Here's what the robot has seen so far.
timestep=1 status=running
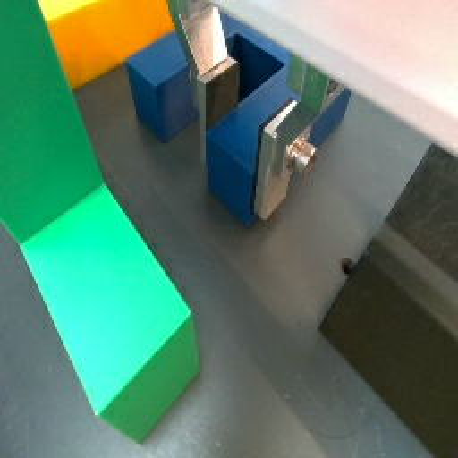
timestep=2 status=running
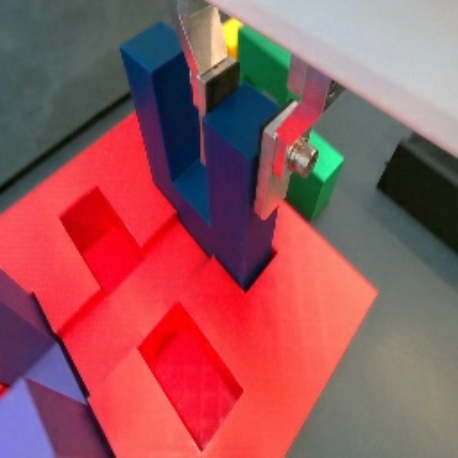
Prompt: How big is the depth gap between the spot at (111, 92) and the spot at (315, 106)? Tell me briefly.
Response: About 233 mm.

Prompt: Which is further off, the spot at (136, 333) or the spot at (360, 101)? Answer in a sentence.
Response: The spot at (360, 101) is farther.

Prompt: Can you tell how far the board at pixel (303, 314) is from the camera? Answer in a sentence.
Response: It's about 182 mm away.

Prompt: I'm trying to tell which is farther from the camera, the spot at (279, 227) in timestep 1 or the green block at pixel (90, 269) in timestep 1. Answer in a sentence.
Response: My answer is the spot at (279, 227) in timestep 1.

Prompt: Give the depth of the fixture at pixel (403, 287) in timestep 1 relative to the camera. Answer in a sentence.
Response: The depth is 80 mm.

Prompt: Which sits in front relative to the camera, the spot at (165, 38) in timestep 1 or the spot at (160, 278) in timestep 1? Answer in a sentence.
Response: I'd say the spot at (160, 278) in timestep 1.

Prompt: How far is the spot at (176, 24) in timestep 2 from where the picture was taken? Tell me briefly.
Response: Estimated at 124 mm.

